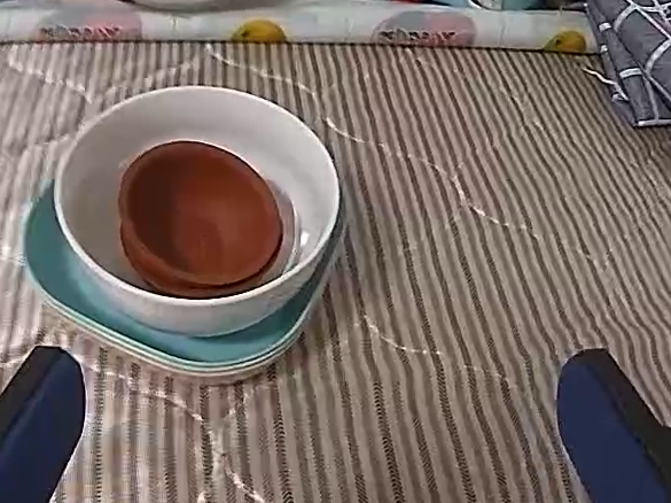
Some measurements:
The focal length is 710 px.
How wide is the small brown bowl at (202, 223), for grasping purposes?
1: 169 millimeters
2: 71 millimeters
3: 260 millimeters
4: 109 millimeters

2

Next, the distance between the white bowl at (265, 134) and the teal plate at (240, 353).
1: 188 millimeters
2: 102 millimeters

2

